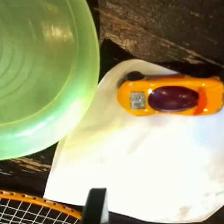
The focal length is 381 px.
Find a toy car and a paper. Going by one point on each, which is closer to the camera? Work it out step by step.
Toy car: pixel (172, 95), depth ≈ 26.2 cm
Paper: pixel (162, 174), depth ≈ 32.6 cm
Comparison: 26.2 < 32.6
Closer: toy car
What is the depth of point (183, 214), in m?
0.366
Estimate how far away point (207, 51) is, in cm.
25.6
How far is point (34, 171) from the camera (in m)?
0.336
